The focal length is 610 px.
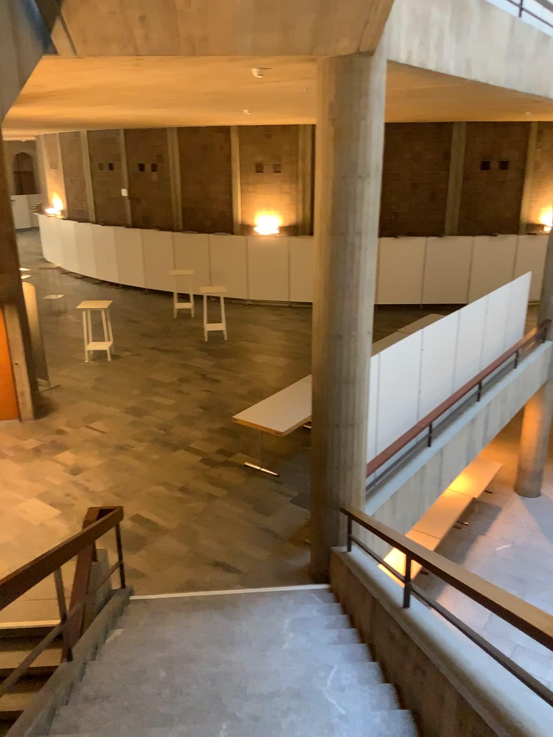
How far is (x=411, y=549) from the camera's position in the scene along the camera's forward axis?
3.28 m

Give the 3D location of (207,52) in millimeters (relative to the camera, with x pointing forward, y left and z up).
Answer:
(4379, 485, 2206)

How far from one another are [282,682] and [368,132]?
3.81 metres

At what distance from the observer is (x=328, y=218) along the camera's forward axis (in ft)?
16.1

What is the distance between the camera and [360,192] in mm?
4746

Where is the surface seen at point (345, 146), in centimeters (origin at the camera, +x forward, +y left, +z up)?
(472, -54, 165)

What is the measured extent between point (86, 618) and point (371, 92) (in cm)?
444

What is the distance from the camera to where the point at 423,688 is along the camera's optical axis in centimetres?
296

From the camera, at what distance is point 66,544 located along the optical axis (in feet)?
11.3

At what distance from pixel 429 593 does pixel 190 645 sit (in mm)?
1783

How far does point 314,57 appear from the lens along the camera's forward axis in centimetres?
451

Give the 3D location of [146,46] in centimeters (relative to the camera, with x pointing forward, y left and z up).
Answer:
(429, 90, 220)

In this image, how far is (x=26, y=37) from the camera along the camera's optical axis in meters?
3.77

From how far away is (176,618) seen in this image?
15.8 ft

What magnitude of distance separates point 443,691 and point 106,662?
233cm

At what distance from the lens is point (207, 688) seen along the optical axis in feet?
11.9
